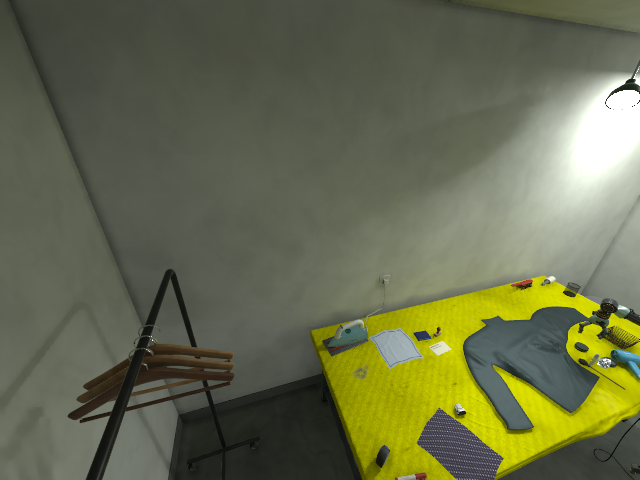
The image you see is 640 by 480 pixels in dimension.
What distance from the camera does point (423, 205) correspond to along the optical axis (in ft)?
5.723

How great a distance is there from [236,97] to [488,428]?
199.4 centimetres

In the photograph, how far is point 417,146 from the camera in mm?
1534

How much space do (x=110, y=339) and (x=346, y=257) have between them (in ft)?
4.298

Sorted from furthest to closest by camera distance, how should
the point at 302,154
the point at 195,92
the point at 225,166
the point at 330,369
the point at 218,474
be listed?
1. the point at 218,474
2. the point at 330,369
3. the point at 302,154
4. the point at 225,166
5. the point at 195,92

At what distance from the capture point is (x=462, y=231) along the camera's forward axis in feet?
6.477

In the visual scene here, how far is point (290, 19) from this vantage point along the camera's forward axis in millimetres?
1085

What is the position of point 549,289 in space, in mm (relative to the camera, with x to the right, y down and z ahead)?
(2051, 442, 2283)

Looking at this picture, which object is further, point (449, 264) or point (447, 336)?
point (449, 264)

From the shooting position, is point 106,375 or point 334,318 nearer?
point 106,375

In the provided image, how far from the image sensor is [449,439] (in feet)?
4.021

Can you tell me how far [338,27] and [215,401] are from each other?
249.2 cm

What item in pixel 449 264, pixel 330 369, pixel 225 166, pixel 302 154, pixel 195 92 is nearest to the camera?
pixel 195 92

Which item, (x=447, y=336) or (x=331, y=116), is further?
(x=447, y=336)

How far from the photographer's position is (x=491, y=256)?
87.52 inches

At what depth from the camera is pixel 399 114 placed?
1.413 meters

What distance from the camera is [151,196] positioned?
1.213 metres

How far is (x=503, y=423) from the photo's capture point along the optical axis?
1.293 m

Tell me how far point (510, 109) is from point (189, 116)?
1.875 meters

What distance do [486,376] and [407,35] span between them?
74.96 inches

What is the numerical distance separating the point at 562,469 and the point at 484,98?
8.111ft

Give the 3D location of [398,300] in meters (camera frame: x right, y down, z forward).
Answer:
(0.644, 0.496, 2.096)

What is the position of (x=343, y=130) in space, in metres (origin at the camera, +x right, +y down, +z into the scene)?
(0.125, -0.581, 1.357)
